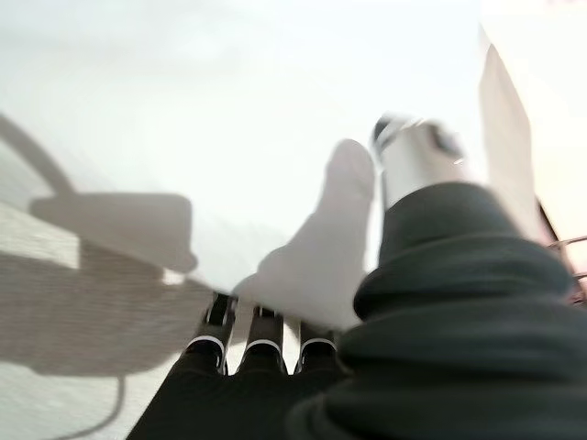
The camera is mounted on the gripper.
Query: What's the camera's distance to the spot at pixel (154, 108), in cm?
Result: 13 cm
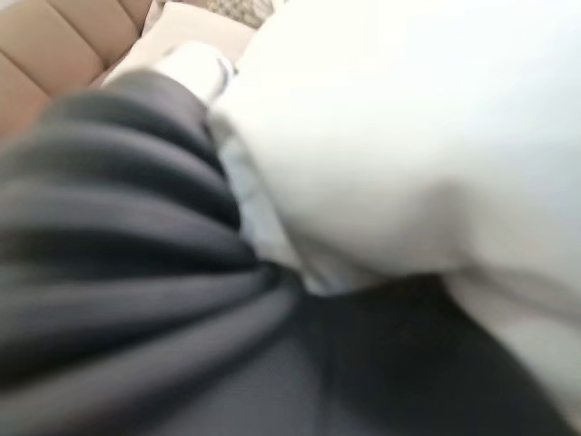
Query: What's the camera's distance to the spot at pixel (226, 31), in cm?
Result: 58 cm
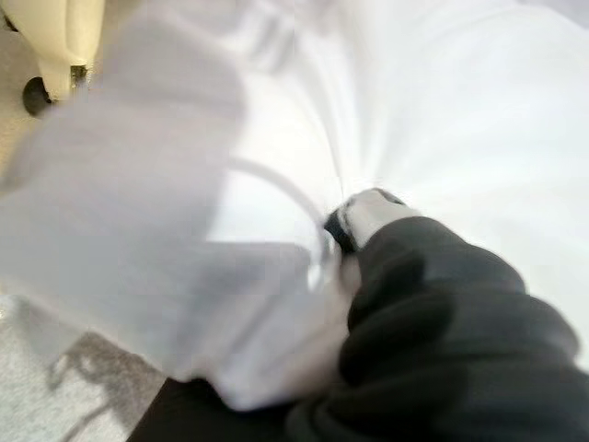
Query: What's the camera's distance to the spot at pixel (31, 97), in cm?
Result: 41 cm
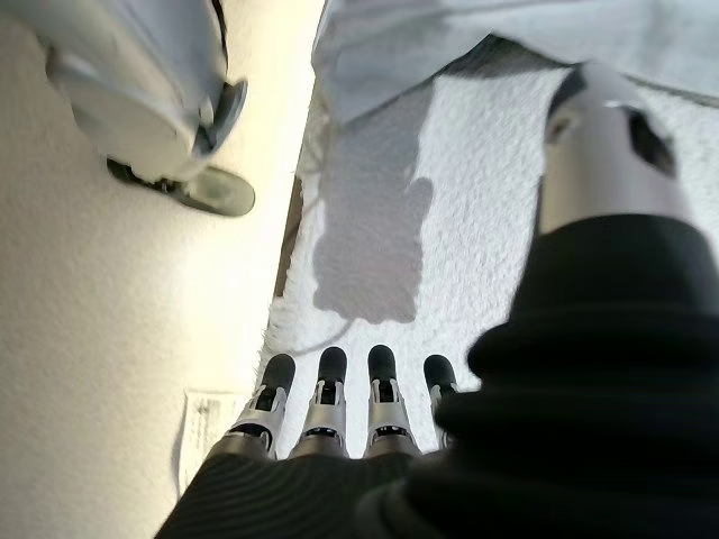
Query: What's the camera's distance to the spot at pixel (226, 414), in cm?
Result: 50 cm
